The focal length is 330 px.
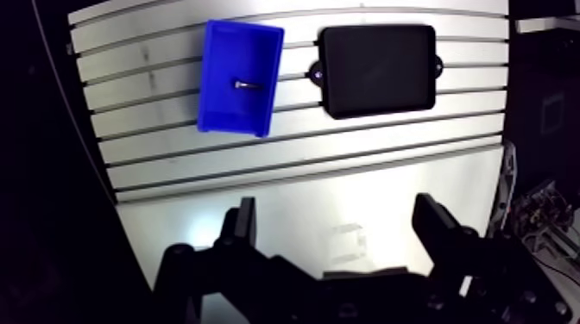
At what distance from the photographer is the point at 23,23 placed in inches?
44.99

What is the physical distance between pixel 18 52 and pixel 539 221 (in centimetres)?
329.8

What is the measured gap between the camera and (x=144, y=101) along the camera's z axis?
499 mm

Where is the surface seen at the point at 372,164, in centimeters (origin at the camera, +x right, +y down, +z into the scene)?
(17.3, -0.2, 59.0)

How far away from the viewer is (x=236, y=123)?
501mm

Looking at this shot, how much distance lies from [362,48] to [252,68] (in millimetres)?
178

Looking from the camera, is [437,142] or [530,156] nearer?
[437,142]

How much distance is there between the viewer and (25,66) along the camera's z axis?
1.209 metres

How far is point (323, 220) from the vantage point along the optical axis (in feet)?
2.014

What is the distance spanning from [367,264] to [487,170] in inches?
13.24

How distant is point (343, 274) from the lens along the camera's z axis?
680mm

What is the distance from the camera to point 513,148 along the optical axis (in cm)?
60.4

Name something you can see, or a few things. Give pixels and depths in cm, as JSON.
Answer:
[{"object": "blue bin", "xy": [226, 116], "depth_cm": 51.1}, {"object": "aluminium table", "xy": [302, 146], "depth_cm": 55.9}, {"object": "black tray", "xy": [377, 68], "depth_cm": 50.9}]

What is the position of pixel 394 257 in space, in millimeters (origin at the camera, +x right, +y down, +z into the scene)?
(259, 203, 680)

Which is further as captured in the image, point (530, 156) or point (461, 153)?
point (530, 156)

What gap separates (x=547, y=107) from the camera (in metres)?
1.705

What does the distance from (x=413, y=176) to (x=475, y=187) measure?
0.567 feet

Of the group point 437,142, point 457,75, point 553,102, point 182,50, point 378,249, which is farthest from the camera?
point 553,102
